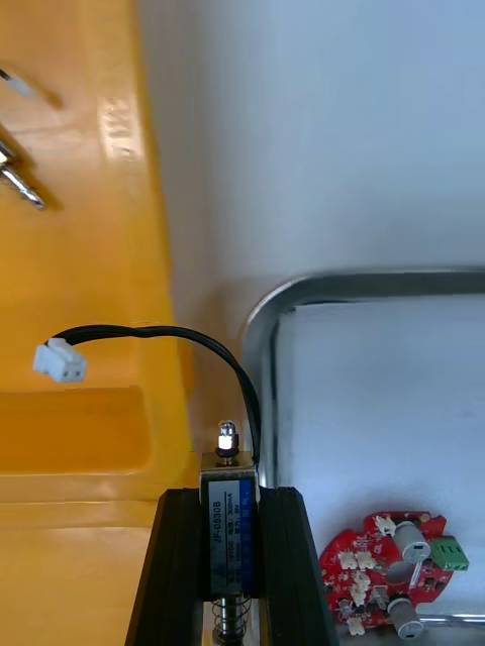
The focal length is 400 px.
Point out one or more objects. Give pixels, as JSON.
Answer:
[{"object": "white plug", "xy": [58, 360]}]

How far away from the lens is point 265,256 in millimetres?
198

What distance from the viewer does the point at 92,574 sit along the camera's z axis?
0.870 ft

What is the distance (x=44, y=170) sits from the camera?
189mm

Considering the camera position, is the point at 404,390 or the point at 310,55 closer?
the point at 310,55

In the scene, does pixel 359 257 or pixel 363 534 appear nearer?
pixel 359 257

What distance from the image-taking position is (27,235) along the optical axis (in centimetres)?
19.8

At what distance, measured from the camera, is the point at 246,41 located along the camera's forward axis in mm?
172

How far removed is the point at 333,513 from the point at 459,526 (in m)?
0.077

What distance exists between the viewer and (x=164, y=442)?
170 millimetres

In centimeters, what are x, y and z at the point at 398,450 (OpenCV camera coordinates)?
(9.4, 7.8, 22.5)

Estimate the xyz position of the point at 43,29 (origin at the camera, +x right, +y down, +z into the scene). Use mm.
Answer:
(-83, -124, 172)

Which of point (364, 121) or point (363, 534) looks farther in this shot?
point (363, 534)

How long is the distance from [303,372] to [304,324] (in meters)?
0.027

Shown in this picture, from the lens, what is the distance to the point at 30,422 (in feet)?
0.661

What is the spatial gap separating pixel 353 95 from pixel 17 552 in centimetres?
33.5

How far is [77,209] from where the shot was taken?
0.636 feet

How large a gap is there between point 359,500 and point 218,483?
7.05 inches
